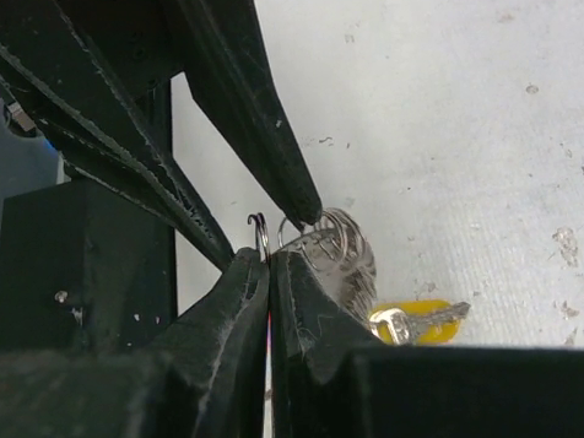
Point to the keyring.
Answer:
[342, 253]

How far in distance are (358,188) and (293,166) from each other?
18.5 cm

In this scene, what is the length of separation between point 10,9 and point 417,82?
0.915ft

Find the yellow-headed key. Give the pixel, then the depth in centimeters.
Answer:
(420,319), 28.7 centimeters

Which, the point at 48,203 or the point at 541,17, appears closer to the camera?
the point at 541,17

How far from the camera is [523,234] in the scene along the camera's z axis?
0.295m

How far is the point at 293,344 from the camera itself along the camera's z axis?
0.085 m

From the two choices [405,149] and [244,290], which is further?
[405,149]

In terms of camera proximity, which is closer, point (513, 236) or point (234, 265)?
point (234, 265)

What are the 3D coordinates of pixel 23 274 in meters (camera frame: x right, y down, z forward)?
(-0.187, 0.038, 0.367)

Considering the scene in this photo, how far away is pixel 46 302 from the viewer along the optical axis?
354 mm

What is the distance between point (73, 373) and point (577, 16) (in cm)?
38.7

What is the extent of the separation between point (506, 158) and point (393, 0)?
0.148 meters

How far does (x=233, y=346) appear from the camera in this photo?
8.1cm

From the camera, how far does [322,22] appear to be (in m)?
0.387

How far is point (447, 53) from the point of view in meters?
0.351

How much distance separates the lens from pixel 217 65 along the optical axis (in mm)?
140

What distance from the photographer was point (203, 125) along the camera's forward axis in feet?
1.246

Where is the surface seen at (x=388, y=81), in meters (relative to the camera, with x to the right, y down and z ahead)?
(0.064, -0.092, 0.354)

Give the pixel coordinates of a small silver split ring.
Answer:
[259, 232]
